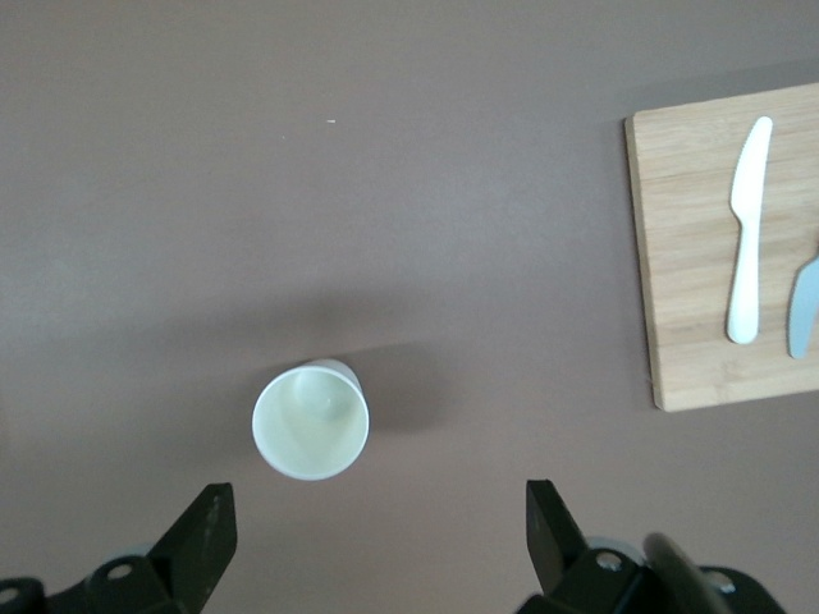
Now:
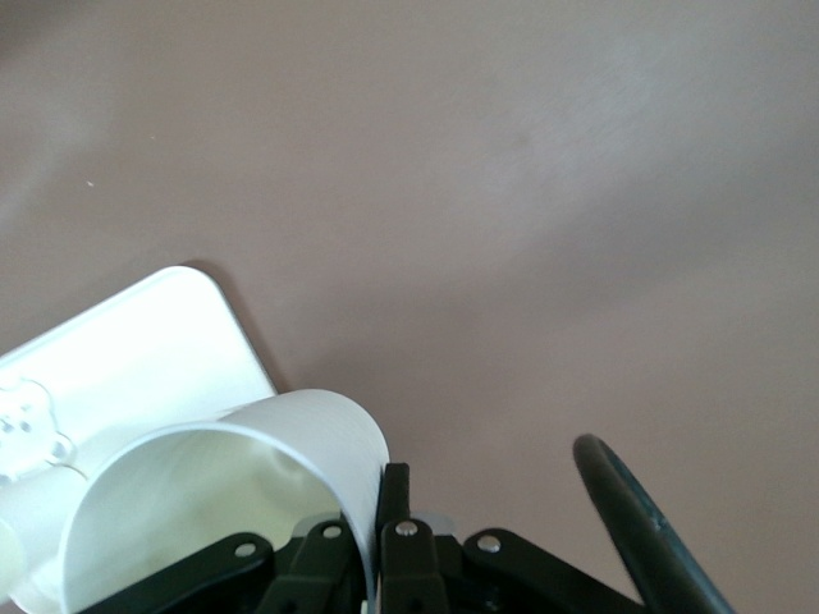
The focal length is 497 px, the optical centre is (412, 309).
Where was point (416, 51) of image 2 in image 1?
[187, 125]
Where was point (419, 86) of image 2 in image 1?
[180, 154]
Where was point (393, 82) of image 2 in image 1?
[159, 141]
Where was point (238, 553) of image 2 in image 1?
on the gripper
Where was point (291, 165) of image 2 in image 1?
[42, 173]
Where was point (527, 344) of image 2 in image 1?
[199, 408]
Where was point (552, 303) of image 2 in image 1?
[231, 380]
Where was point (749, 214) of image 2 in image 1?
[413, 367]
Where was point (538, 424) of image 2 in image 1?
[186, 479]
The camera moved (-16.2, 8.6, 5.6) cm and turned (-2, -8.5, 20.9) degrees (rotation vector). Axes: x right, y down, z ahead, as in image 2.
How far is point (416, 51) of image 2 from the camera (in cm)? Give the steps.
In image 1: (187, 125)
Lens distortion: small
Corrected for the turn = (187, 125) rotated by (2, 8.5, -20.9) degrees = (218, 193)
Shift in x = 218 - 416 = -198 px
Pixels from centre = 218 - 412 = -194 px
Depth = (focal length * move right - pixels from centre * move ahead) / shift = (497 * (-16.2) - (-194) * 5.6) / (-198) = (-8051.4 - (-1086.4)) / (-198) = -6965 / (-198) = 35.2 cm
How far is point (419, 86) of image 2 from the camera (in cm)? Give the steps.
In image 1: (180, 154)
Lens distortion: small
Corrected for the turn = (180, 154) rotated by (2, 8.5, -20.9) degrees = (222, 221)
Shift in x = 222 - 419 = -197 px
Pixels from centre = 222 - 412 = -190 px
Depth = (focal length * move right - pixels from centre * move ahead) / shift = (497 * (-16.2) - (-190) * 5.6) / (-197) = (-8051.4 - (-1064)) / (-197) = -6987.4 / (-197) = 35.5 cm
